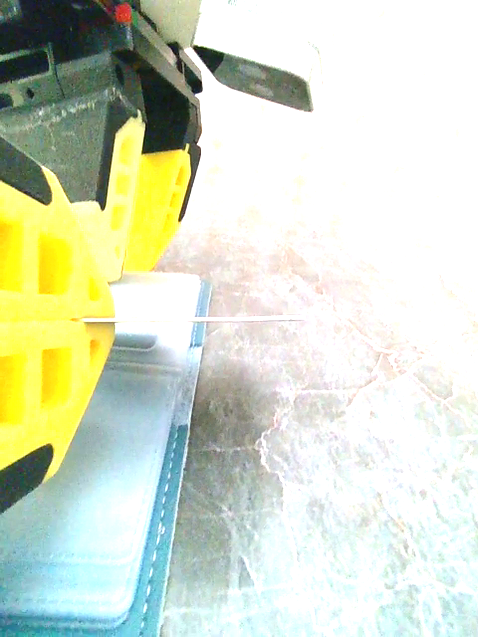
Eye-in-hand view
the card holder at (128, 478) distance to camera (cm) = 9
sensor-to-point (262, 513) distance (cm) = 9
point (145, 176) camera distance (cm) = 19
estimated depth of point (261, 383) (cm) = 13
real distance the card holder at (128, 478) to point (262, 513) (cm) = 3
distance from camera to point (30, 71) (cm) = 13
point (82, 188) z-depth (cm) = 13
